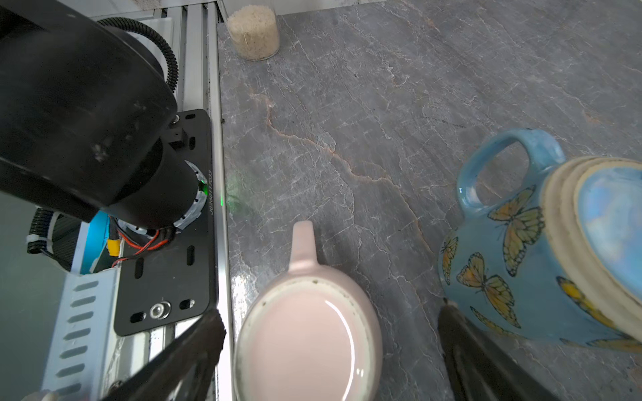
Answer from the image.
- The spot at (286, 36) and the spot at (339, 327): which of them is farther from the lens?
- the spot at (286, 36)
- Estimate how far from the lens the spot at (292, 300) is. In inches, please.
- 3.6 inches
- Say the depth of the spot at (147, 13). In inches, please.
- 13.1 inches
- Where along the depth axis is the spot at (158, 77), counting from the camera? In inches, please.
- 4.7 inches
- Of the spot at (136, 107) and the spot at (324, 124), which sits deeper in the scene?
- the spot at (324, 124)
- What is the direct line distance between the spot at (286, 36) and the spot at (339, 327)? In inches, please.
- 14.2 inches
